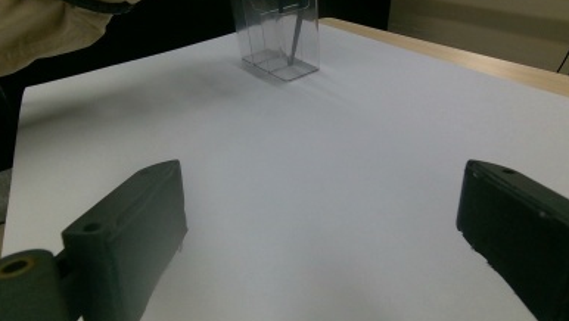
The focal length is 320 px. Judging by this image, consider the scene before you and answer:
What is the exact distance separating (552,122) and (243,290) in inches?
12.20

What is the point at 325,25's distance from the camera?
0.582m

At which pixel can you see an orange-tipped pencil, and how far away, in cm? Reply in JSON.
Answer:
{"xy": [298, 15], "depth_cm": 37.7}

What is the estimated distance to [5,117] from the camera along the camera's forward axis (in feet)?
4.096

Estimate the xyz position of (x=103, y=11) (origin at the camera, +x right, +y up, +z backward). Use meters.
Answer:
(-0.195, 0.162, -0.346)

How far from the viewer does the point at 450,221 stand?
0.215 m

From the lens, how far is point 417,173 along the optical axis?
256 mm

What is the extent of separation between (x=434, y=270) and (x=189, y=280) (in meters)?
0.150

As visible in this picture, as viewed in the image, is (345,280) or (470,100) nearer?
(345,280)

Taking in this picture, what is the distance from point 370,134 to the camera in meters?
0.306

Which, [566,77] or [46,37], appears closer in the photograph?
[46,37]

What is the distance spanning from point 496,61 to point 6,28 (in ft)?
1.939

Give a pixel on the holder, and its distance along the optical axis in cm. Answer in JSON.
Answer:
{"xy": [276, 34], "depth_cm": 38.5}

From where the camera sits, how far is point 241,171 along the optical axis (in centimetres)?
28.4

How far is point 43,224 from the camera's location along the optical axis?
0.851ft

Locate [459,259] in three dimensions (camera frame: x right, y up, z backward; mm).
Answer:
(106, -60, -191)

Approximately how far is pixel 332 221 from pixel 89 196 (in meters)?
0.210

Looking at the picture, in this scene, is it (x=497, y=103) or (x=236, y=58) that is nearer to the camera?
(x=497, y=103)

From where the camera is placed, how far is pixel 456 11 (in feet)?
4.132

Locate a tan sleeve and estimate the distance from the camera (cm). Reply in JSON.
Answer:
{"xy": [53, 12], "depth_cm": 34.2}
